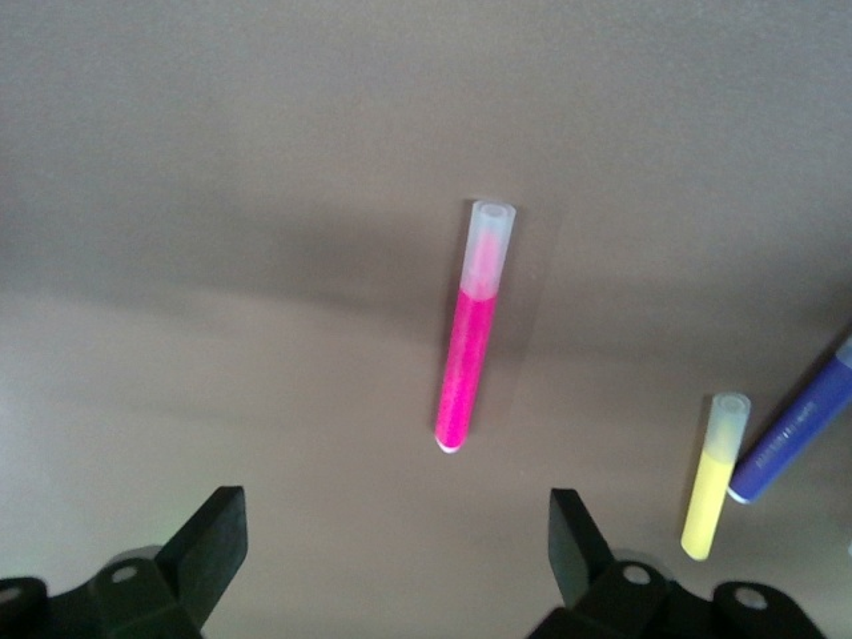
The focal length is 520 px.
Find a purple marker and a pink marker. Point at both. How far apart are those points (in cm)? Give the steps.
Purple marker: at (795, 437), depth ~ 23.7 cm
Pink marker: at (470, 353), depth ~ 22.3 cm
Difference across the image ~ 15.7 cm
Depth difference = 23.7 - 22.3 = 1.4 cm
Straight-line distance = sqrt(difference across the image**2 + depth difference**2) = sqrt(15.7**2 + 1.4**2) = 15.8 cm
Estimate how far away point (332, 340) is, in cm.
23.6
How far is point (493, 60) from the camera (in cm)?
15.9
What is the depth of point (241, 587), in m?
0.407
